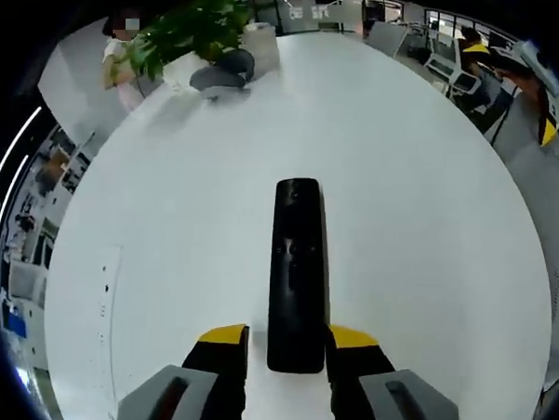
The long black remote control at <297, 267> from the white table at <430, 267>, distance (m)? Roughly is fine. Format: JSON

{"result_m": 0.11}

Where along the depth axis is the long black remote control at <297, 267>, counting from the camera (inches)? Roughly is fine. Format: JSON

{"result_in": 5}

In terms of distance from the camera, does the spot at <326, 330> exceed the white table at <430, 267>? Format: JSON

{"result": false}

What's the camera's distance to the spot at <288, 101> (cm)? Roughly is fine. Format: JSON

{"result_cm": 29}

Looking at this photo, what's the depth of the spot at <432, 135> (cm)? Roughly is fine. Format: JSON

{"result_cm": 20}

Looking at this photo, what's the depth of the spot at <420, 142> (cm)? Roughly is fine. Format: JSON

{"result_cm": 19}

